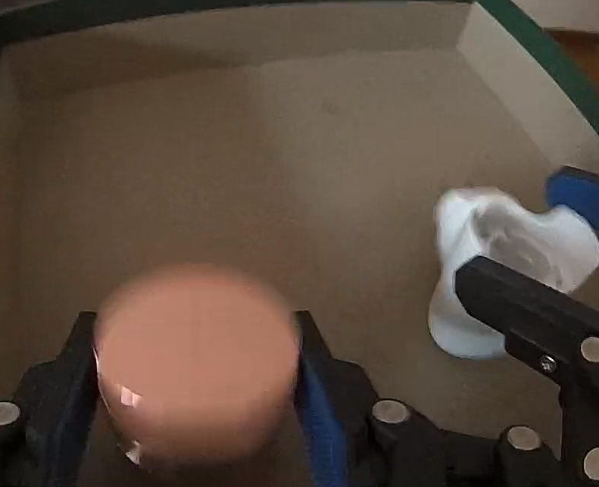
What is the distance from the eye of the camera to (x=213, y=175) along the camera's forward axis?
7.41 inches

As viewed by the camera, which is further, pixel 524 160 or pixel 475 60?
pixel 475 60

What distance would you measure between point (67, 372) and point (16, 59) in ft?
0.508

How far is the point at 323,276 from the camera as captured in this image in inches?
6.84

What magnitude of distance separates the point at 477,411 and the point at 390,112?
0.148m

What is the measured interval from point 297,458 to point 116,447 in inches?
2.24

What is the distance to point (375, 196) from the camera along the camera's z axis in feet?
0.653

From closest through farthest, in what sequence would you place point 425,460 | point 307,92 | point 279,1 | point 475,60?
1. point 425,460
2. point 279,1
3. point 307,92
4. point 475,60

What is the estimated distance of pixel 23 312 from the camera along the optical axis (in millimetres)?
137

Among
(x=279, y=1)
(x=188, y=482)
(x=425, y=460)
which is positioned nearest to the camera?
(x=425, y=460)

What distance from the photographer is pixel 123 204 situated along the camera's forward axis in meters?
0.171

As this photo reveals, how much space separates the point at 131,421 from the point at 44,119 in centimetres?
15.7

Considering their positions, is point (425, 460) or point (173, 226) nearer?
point (425, 460)

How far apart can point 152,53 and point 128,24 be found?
0.020m

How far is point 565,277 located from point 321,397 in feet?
0.305

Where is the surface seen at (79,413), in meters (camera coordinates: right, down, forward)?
(-0.042, 0.035, 0.081)

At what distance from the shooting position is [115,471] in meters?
0.124

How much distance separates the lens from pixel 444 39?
0.265 metres

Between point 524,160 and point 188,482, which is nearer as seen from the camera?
point 188,482

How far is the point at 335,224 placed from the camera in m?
0.187

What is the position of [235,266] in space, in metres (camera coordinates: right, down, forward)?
(-0.023, 0.008, 0.167)

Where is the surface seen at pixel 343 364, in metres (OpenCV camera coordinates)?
(0.010, 0.026, 0.098)

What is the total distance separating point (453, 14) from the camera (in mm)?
252
